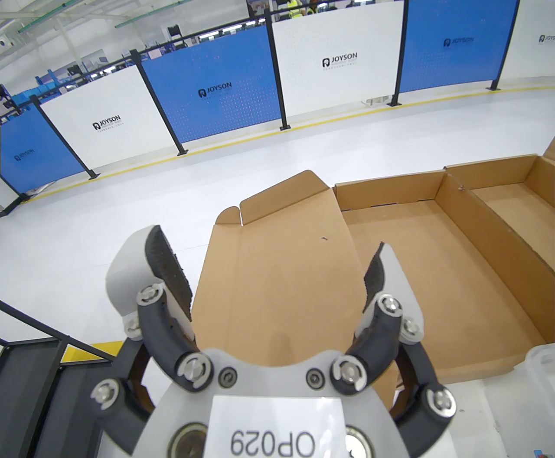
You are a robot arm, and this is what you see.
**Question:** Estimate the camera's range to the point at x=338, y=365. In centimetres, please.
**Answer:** 6.1 cm

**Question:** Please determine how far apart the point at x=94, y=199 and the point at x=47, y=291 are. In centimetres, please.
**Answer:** 128.3 cm

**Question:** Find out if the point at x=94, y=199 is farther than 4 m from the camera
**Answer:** no

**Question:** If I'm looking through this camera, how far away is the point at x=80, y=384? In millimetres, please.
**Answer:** 876 mm

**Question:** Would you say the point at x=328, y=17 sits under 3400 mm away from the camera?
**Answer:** yes

